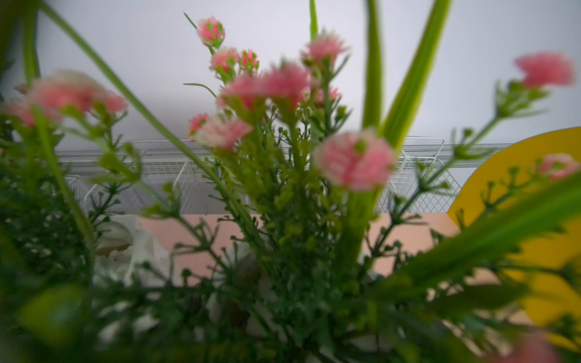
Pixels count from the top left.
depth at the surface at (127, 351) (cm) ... 6.6
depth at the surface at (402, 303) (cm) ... 7.2
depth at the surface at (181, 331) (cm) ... 7.1
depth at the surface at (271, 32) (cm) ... 32.8
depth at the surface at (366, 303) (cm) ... 7.4
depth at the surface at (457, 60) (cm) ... 35.6
